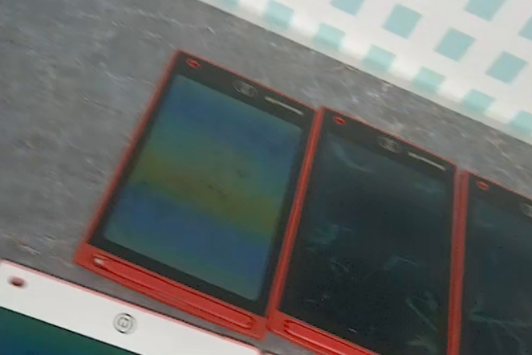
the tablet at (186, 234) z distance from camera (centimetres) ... 45.1
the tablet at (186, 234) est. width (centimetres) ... 15.5
